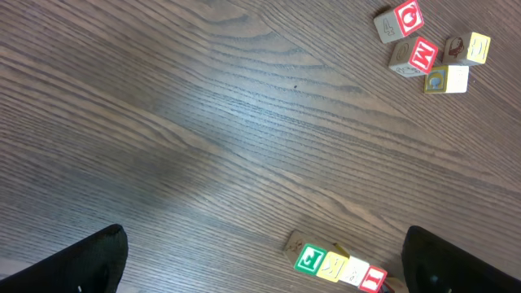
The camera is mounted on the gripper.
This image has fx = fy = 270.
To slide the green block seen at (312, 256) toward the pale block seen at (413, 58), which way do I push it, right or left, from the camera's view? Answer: right
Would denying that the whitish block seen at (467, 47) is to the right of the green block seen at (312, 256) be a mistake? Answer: yes
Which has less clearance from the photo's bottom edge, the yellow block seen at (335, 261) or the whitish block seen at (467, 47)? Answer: the yellow block
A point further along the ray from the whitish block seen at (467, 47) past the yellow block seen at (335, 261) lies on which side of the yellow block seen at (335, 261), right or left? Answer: left
